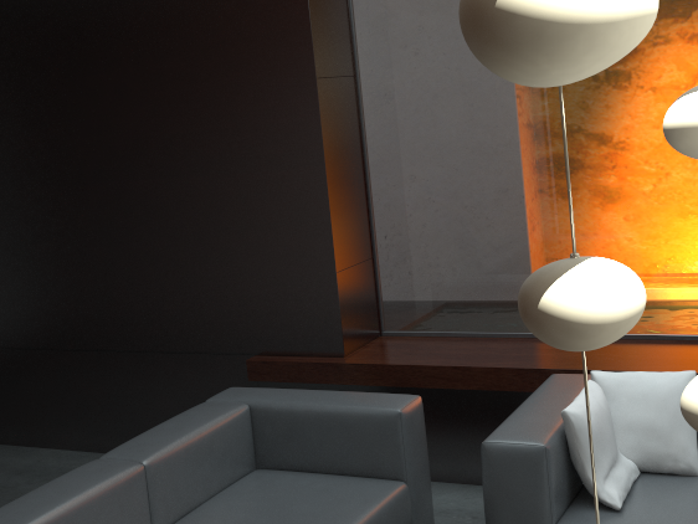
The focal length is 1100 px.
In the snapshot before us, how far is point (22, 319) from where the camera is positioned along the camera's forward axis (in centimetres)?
639

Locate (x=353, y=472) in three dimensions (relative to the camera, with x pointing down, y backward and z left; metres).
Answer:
(0.83, -4.46, -0.01)

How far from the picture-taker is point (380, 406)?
4396mm

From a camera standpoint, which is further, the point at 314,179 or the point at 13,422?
the point at 13,422

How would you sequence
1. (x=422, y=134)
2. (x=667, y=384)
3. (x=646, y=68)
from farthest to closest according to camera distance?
(x=422, y=134)
(x=646, y=68)
(x=667, y=384)

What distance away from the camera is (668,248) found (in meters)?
5.25

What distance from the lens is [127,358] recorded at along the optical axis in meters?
6.12

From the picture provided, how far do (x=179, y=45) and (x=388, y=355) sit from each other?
6.27 feet

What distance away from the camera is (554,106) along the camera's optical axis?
5.35 m

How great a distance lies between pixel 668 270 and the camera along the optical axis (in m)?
5.27

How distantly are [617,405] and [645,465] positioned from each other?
228 mm

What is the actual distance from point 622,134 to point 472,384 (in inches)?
53.3

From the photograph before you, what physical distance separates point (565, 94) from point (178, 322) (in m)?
2.32

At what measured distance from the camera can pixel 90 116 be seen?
5935mm

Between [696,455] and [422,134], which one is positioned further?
[422,134]

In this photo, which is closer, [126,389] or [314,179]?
[314,179]

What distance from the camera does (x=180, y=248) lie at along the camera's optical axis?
19.1ft

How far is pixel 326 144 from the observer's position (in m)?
5.41

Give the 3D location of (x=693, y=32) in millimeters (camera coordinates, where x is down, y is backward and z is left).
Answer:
(-1027, -5036, -1532)

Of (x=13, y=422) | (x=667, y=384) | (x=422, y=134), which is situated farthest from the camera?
(x=13, y=422)

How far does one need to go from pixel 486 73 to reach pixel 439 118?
330mm

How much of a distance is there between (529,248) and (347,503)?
74.9 inches

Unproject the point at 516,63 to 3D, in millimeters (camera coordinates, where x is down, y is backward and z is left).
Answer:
(-121, -677, -101)
